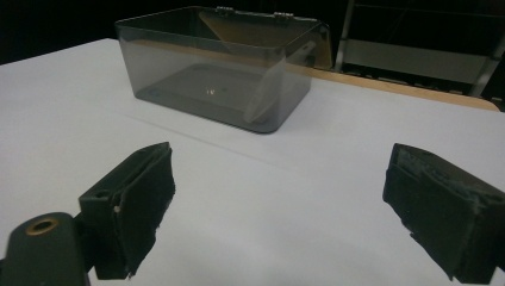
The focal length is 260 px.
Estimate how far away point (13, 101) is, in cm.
35.7
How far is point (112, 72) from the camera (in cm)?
45.4
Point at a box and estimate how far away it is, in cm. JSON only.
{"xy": [218, 61], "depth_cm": 27.0}
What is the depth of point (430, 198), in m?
0.073
